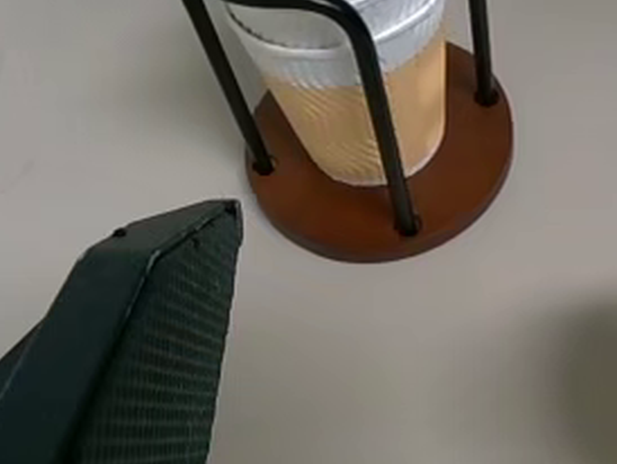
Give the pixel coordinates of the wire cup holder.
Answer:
(381, 183)

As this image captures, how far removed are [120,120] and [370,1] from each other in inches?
6.51

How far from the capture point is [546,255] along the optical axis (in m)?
0.309

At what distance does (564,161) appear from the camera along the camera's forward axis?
325mm

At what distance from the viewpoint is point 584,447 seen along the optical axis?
0.905ft

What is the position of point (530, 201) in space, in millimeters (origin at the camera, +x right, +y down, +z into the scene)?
(81, -11, 319)

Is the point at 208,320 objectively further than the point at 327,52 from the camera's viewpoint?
No

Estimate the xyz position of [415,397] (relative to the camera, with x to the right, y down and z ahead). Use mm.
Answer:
(36, 54, 294)

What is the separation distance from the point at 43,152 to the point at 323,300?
0.137 m

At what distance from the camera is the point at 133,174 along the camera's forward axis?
1.173 ft

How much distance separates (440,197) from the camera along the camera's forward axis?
1.044ft

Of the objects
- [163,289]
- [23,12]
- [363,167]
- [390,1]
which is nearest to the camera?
[163,289]

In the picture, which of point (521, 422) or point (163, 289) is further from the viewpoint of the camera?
point (521, 422)

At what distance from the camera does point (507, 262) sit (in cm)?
31.0

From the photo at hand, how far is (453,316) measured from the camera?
12.00 inches

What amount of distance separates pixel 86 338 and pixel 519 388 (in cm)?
23.8

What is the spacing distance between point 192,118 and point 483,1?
13.7 centimetres

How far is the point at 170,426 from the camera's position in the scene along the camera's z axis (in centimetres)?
8.2
